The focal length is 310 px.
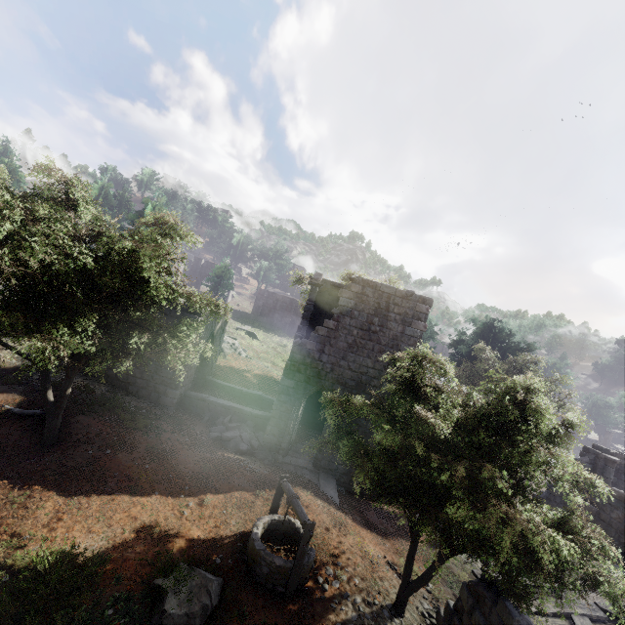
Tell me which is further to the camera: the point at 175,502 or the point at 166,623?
the point at 175,502

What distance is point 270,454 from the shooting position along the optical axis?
15.1m

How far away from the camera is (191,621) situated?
6859mm

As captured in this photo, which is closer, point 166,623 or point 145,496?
point 166,623

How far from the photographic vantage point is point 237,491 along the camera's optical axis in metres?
11.3

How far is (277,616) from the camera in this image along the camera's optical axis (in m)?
7.84

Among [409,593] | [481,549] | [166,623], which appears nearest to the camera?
[166,623]

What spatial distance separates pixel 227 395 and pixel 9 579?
1263cm

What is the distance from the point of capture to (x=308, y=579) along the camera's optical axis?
8.80 m

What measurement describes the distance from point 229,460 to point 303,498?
341 cm

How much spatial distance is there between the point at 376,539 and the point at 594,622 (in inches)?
251

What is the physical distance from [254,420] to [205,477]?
5114mm

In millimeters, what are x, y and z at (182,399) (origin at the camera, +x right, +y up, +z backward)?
(-6851, -4593, -16422)

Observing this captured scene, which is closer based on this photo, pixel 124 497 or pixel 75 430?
pixel 124 497

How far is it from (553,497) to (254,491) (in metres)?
19.6

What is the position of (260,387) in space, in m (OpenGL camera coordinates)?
(-4.02, -5.75, -24.05)

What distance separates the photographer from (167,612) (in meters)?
6.70

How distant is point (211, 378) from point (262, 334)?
25222 mm

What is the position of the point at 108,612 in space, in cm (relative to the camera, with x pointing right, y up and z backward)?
(-427, -630, -655)

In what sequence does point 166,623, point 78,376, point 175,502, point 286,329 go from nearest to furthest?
point 166,623 < point 175,502 < point 78,376 < point 286,329

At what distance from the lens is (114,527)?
822cm

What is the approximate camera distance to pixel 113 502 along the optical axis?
8.91m

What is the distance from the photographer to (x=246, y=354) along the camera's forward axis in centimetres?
3141
